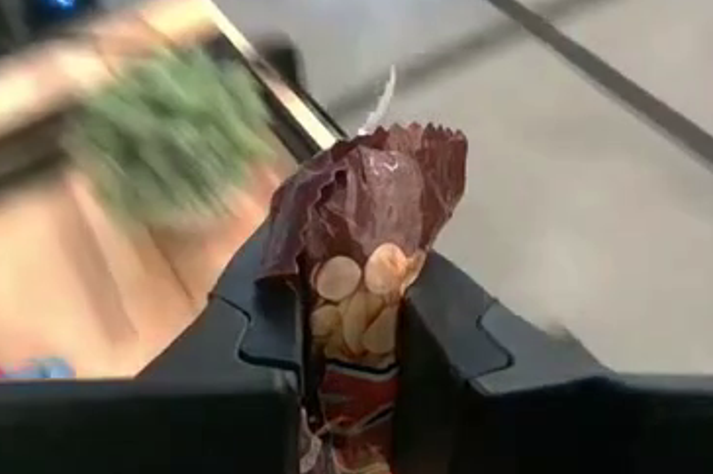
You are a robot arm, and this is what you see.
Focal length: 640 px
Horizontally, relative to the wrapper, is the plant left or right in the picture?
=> left
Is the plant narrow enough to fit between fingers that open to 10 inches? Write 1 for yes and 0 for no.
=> 1
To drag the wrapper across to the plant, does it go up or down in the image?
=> up
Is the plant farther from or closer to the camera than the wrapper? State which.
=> farther
